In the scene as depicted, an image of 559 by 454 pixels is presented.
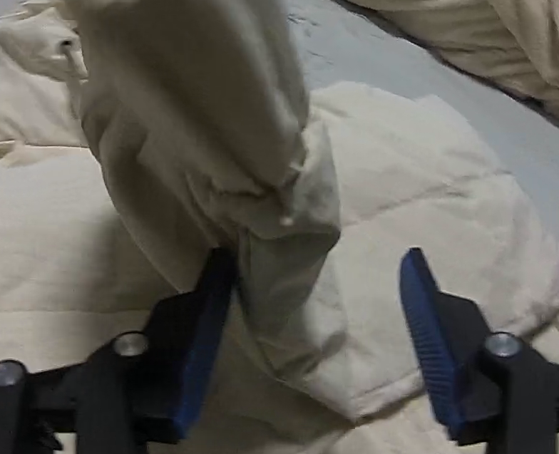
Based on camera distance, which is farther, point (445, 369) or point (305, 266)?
point (305, 266)

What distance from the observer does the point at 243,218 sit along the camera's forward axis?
0.096 meters

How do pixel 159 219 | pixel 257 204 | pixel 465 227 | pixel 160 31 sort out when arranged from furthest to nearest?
pixel 465 227
pixel 159 219
pixel 257 204
pixel 160 31

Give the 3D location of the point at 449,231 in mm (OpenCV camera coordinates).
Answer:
(99, 5, 245)

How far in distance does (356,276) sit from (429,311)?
11.4 cm

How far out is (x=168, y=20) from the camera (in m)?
0.062

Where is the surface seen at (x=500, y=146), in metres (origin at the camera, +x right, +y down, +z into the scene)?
(0.285, -0.097, 0.508)

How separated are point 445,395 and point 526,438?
22mm

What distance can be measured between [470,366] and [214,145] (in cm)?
6.6

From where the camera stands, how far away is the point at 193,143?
0.081m

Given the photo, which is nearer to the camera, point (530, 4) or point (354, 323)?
point (354, 323)

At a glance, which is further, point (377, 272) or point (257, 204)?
point (377, 272)

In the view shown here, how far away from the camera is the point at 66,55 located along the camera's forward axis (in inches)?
11.11

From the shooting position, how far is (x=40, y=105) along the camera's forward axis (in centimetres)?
27.9

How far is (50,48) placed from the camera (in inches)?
11.12

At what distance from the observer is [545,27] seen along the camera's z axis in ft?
1.878

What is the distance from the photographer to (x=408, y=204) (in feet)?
0.821

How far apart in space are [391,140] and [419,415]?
18.8 centimetres

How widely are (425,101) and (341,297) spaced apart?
0.842ft

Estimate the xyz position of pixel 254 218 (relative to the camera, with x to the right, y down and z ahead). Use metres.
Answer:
(-0.005, -0.002, 0.095)

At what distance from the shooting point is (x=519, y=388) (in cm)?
6.5

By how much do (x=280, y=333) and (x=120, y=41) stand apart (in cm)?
9.1

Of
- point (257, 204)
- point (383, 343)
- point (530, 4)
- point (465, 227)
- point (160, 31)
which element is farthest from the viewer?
point (530, 4)
